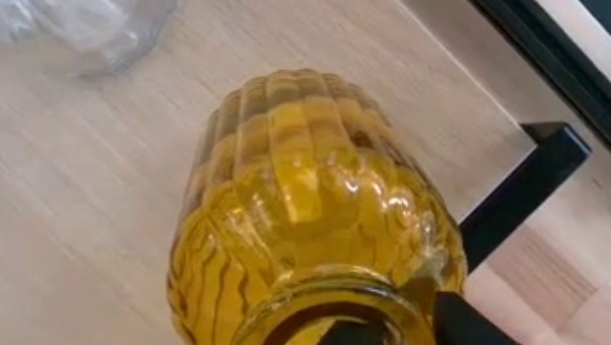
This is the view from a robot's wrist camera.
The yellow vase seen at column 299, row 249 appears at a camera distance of 4.1 inches.
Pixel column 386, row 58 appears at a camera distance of 7.4 inches.
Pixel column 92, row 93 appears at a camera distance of 7.6 inches.
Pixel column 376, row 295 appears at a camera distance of 3.7 inches.
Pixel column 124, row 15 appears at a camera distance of 6.5 inches.
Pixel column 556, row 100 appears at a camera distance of 12.9 inches.
